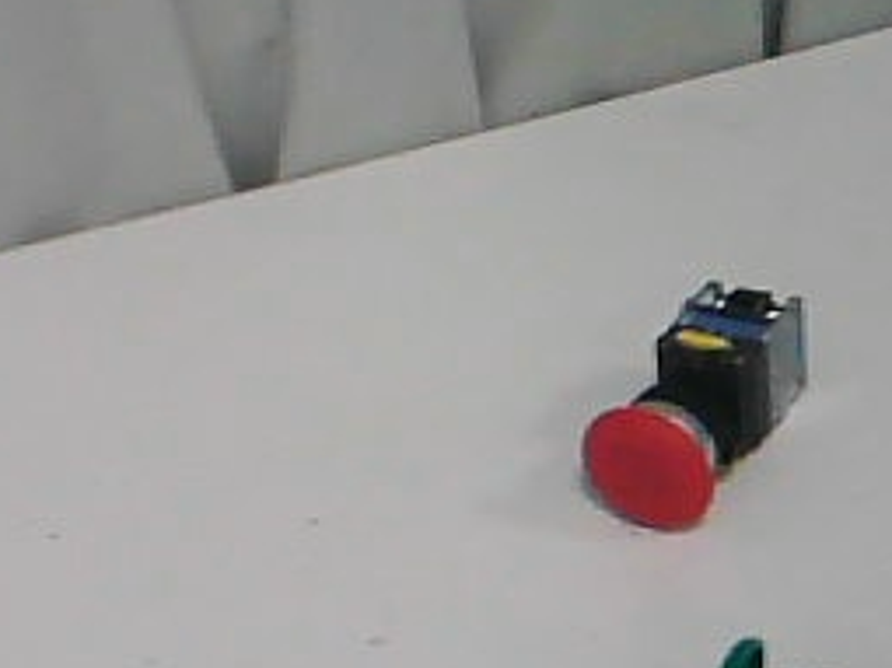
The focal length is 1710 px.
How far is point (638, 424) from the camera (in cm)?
46.2
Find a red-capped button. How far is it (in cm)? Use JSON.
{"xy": [645, 456], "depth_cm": 46.4}
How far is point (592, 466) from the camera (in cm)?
47.8
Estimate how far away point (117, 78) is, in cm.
62.9
